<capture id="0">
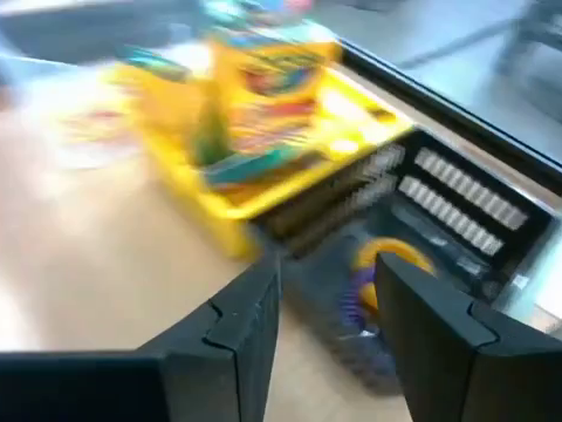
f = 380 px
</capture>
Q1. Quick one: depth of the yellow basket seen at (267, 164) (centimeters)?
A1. Approx. 19.9 cm.

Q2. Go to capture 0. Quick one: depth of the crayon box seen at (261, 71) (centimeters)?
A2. Approx. 20.9 cm.

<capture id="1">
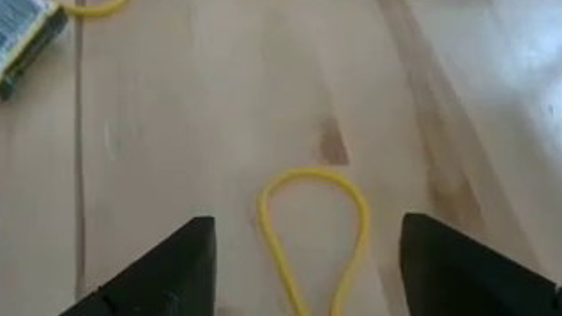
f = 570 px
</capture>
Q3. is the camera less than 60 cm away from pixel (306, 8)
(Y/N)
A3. Y.

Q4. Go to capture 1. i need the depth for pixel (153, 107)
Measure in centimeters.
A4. Approx. 19.3 cm.

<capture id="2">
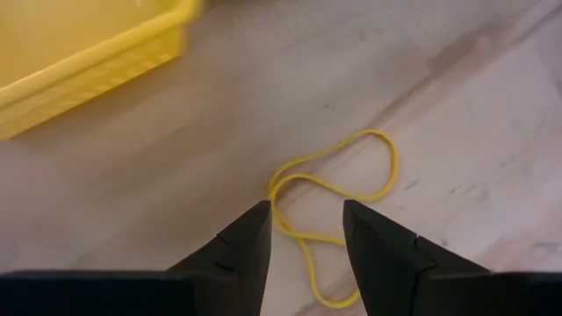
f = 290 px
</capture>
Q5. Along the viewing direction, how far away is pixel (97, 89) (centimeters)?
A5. Approx. 11.7 cm.

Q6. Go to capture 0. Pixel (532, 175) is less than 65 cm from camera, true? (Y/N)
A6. Y.

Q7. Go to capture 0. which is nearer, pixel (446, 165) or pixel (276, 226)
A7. Pixel (276, 226).

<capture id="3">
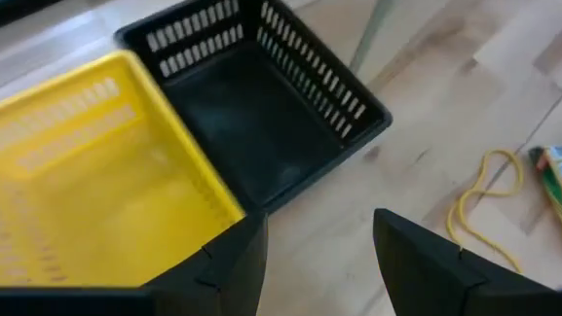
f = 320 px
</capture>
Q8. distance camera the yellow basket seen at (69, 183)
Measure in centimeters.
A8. Approx. 21.4 cm.

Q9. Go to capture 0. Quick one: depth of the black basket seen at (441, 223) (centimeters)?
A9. Approx. 26.3 cm.

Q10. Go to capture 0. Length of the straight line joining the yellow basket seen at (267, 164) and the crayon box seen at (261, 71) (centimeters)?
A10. Approx. 5.4 cm.

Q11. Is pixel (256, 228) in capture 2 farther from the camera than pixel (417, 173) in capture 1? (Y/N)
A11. N.

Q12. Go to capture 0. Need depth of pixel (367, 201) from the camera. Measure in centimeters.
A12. Approx. 26.0 cm.

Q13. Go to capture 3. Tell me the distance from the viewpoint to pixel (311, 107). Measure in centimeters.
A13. Approx. 25.0 cm.

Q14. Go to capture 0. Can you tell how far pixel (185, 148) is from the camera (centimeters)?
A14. Approx. 20.8 cm.

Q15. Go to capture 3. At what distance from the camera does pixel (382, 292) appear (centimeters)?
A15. Approx. 20.4 cm.

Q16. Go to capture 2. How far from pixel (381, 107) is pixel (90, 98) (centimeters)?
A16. Approx. 13.8 cm.

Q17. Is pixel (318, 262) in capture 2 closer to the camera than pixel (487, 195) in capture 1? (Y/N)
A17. Y.

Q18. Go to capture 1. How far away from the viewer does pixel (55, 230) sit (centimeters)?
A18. Approx. 16.3 cm.

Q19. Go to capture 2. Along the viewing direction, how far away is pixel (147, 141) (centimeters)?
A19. Approx. 13.0 cm.

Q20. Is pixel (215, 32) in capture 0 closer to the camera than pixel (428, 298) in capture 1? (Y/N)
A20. N.

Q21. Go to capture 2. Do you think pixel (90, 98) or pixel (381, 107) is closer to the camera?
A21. Pixel (90, 98).

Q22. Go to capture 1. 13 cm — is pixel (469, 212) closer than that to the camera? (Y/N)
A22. N.

